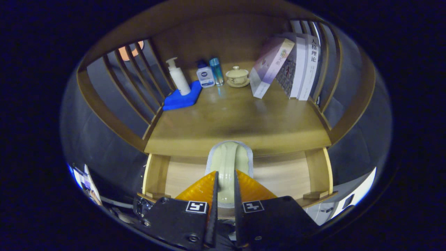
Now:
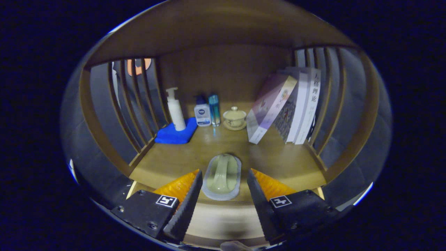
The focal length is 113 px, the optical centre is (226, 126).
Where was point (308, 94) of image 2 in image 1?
[307, 55]
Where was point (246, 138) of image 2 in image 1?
[250, 94]
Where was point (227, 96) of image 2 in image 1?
[228, 57]
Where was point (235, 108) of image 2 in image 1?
[236, 67]
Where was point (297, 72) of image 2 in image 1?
[293, 36]
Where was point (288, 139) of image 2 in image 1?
[292, 95]
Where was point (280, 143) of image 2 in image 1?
[284, 98]
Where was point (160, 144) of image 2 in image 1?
[169, 111]
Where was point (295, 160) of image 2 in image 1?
[299, 116]
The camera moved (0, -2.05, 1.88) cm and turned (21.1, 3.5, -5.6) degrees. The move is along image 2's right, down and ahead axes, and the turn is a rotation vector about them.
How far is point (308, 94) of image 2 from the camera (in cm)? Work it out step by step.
In image 1: (307, 55)
Lens distortion: too large to triangulate
Depth: about 21.6 cm
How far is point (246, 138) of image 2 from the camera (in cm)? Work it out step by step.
In image 1: (250, 94)
Lens distortion: too large to triangulate
Depth: about 35.4 cm
